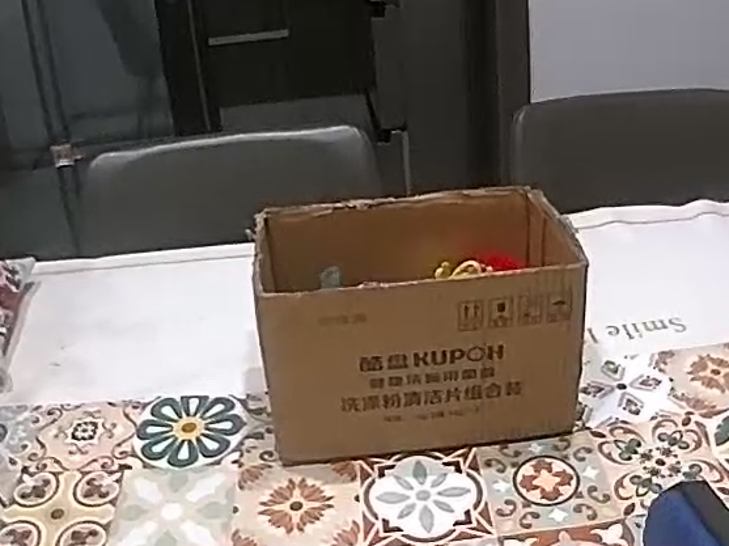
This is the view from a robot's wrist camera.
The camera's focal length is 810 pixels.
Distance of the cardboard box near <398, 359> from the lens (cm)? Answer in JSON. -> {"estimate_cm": 55.6}
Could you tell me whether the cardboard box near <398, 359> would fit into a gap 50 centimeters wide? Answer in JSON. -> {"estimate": true}
